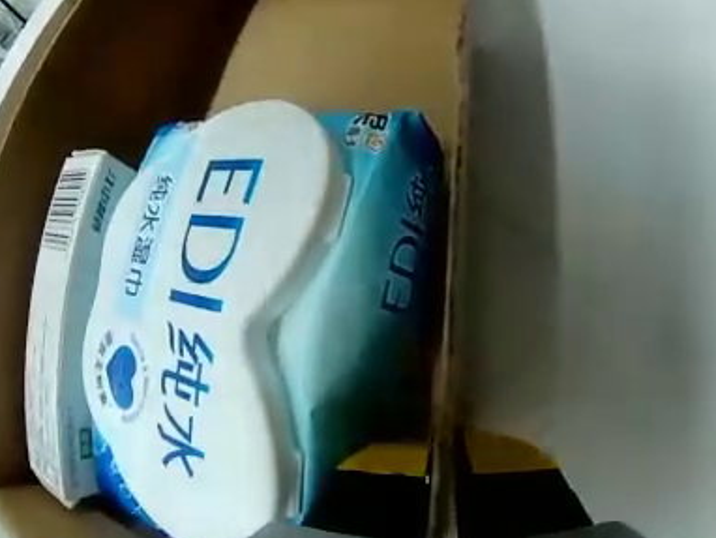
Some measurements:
### Any idea how far the spot at pixel (327, 280) is from the spot at pixel (403, 30)?
1: 10.2 inches 2: 5.3 inches 3: 19.7 inches 4: 38.0 inches
2

### The spot at pixel (205, 137) vs the spot at pixel (510, 199), which is nearer the lens?
1: the spot at pixel (510, 199) 2: the spot at pixel (205, 137)
2

### What is the distance between the camera and the spot at pixel (403, 30)?
1: 6.2 inches 2: 3.6 inches 3: 2.1 inches 4: 1.2 inches
1

### How much distance separates the camera from the spot at pixel (192, 139)?
1: 2.7 inches 2: 3.9 inches
2

